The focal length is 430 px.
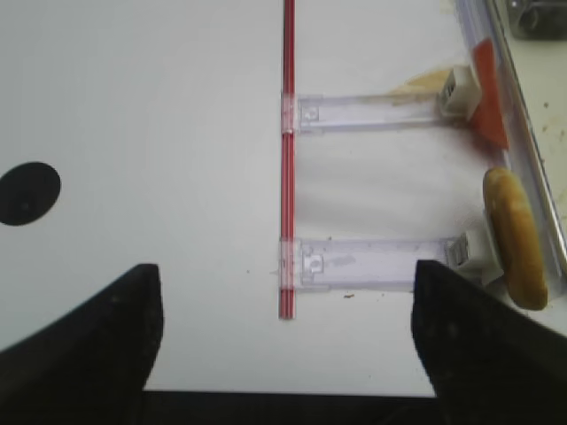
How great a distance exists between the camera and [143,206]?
356 mm

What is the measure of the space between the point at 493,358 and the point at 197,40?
0.413m

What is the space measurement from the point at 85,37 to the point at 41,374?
17.81 inches

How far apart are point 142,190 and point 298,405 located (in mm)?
204

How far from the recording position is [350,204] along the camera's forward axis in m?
0.340

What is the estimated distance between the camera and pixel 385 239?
325mm

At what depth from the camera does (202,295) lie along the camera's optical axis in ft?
1.050

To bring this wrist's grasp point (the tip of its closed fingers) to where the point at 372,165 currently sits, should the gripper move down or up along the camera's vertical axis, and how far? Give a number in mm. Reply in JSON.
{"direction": "up", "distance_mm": 50}

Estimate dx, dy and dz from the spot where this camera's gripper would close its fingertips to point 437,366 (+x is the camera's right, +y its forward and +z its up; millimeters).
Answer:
(35, -17, -13)

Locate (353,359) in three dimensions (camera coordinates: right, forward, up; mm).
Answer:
(47, 293, -112)

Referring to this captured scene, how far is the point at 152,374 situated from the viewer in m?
0.300

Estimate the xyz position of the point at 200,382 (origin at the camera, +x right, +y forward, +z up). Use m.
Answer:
(-0.057, 0.295, -0.128)

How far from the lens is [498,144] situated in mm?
328

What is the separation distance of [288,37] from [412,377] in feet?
1.024

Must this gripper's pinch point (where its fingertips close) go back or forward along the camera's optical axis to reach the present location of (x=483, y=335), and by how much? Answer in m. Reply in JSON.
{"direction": "back", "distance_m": 0.039}

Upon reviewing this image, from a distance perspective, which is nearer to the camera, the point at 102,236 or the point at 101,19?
the point at 102,236

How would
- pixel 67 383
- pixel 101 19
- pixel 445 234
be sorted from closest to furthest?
1. pixel 67 383
2. pixel 445 234
3. pixel 101 19

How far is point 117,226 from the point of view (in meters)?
0.350

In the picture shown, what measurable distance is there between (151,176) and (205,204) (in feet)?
0.184

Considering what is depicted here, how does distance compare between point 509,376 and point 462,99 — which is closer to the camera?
point 509,376

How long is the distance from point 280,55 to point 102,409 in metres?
0.370

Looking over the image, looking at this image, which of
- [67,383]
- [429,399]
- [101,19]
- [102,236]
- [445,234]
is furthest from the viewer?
[101,19]

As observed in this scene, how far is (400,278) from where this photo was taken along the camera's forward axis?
0.312 m

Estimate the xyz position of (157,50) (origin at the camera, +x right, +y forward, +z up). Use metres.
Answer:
(-0.125, 0.428, 0.140)

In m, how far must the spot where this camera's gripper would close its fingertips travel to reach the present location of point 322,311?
0.196

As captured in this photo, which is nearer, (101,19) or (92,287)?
(92,287)

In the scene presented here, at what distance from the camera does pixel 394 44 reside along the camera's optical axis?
40.5 cm
